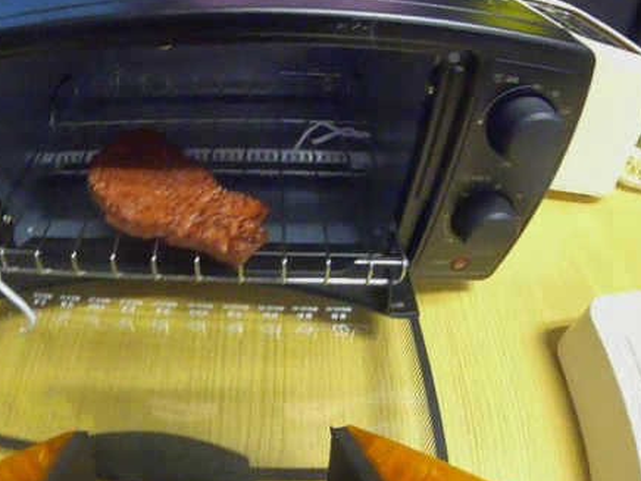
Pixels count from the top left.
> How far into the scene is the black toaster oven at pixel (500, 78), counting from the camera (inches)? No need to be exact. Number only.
7
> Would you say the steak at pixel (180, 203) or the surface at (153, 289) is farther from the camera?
surface at (153, 289)
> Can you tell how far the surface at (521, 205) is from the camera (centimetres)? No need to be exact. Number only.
24
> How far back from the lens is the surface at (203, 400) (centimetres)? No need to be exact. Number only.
24
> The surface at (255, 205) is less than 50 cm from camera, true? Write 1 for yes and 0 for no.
1
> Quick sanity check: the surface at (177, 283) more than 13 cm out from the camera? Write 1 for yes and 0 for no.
1
